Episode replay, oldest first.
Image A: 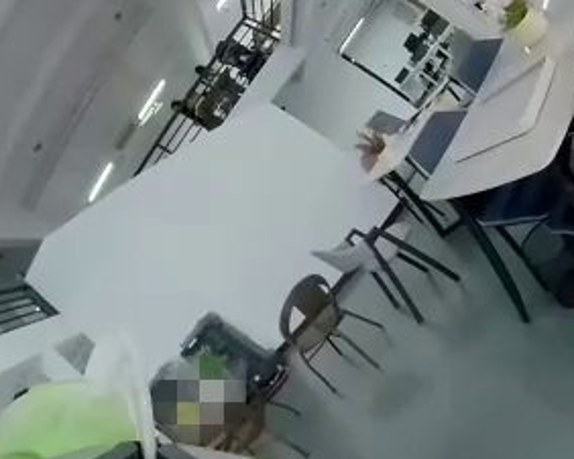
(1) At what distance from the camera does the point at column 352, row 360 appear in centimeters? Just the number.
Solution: 236
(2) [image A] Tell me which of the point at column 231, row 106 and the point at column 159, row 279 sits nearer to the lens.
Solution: point at column 159, row 279
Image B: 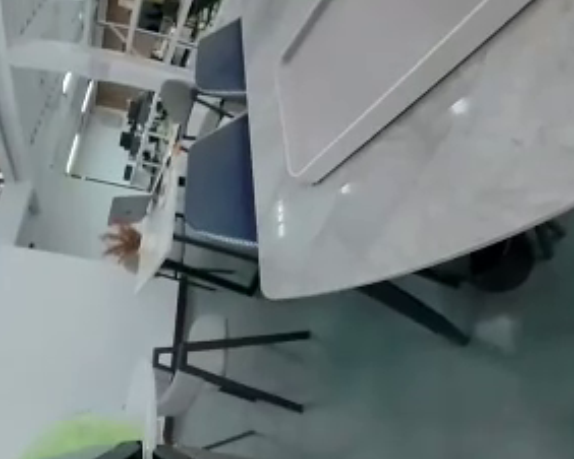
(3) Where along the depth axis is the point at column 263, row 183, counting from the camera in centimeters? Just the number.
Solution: 60
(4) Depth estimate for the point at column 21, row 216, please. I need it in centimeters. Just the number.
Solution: 349
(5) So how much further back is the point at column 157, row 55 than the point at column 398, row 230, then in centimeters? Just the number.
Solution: 334
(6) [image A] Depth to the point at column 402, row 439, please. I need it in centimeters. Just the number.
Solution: 135
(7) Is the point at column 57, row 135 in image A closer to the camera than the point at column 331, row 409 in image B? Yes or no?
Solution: no
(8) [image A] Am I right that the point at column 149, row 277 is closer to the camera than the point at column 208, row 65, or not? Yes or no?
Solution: yes
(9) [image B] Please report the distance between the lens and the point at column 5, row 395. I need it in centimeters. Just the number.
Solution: 157
